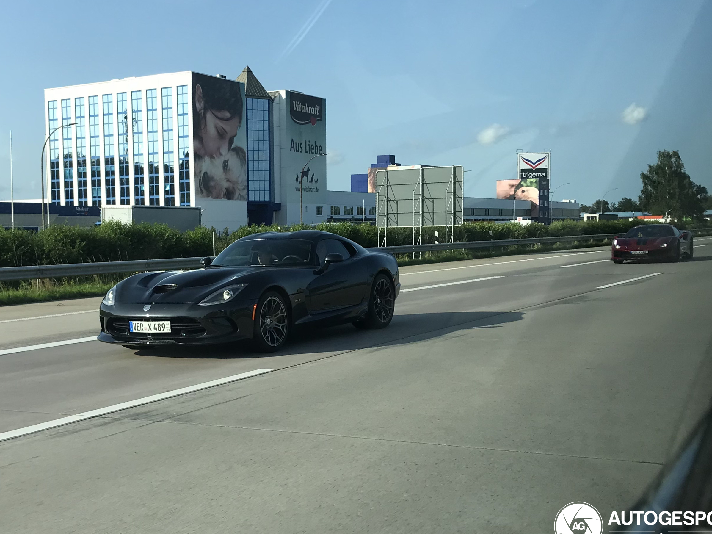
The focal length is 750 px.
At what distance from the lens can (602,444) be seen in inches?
190

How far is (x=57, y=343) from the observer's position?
372 inches

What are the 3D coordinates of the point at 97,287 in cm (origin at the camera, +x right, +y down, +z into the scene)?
(-599, 48, 1743)

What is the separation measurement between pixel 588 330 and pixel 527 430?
5.27m

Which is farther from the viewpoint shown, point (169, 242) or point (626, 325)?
point (169, 242)

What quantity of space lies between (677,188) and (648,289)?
41.7 feet

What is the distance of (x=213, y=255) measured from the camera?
25.8 m

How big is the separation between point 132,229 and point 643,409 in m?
21.2

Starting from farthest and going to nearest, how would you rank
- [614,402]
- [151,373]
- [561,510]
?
[151,373] → [614,402] → [561,510]

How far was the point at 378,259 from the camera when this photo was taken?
35.0 feet

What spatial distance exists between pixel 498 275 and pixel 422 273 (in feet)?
8.66

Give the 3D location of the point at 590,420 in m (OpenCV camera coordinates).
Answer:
(1.70, 1.11, 5.44)

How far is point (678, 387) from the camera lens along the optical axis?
6484 mm

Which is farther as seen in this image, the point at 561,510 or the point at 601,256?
the point at 601,256

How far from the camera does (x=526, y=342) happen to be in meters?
9.12

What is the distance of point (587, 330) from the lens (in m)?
10.2

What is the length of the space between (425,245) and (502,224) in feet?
56.4

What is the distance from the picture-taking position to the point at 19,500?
3878mm

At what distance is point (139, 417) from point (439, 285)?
13.0 metres

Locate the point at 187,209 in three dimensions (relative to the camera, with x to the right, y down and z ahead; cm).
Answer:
(-1289, -436, 5741)

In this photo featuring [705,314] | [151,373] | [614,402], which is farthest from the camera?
[705,314]

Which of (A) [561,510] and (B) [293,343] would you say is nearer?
(A) [561,510]

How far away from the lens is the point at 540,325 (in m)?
10.8
